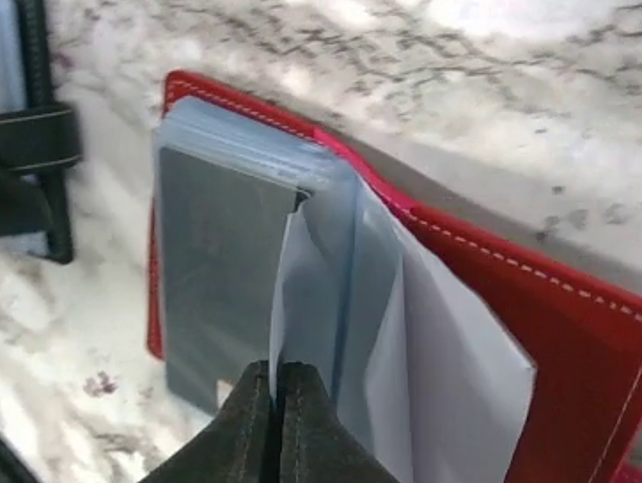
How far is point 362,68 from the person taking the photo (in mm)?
180

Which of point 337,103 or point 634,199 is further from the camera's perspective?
point 337,103

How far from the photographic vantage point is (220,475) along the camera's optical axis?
85 mm

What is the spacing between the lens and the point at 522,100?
6.21 inches

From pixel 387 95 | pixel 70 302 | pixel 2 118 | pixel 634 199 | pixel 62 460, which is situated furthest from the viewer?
pixel 62 460

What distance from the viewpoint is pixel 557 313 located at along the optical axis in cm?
14.8

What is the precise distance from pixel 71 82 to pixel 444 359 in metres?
0.173

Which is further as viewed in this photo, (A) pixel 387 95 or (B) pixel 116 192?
(B) pixel 116 192

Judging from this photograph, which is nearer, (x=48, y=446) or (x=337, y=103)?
(x=337, y=103)

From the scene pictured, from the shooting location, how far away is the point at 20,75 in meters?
0.254

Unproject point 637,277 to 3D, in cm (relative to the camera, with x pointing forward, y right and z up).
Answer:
(15.1, 6.9, -0.8)

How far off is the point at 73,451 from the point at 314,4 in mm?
231

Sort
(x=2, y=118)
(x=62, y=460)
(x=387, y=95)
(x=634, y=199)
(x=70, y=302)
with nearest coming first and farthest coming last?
(x=634, y=199) → (x=387, y=95) → (x=2, y=118) → (x=70, y=302) → (x=62, y=460)

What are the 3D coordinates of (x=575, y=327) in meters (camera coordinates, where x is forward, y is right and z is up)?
(0.147, 0.054, -0.018)

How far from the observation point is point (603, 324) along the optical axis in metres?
0.143

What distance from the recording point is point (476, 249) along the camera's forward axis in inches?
6.21

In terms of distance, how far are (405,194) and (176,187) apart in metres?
0.065

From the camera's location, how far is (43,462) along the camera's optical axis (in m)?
0.331

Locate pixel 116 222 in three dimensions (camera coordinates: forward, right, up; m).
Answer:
(0.253, -0.075, 0.007)

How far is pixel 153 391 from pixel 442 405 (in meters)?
0.146

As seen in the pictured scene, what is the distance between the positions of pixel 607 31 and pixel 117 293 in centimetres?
19.1

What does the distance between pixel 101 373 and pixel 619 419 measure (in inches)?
8.14

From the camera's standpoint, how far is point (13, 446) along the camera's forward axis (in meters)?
0.346
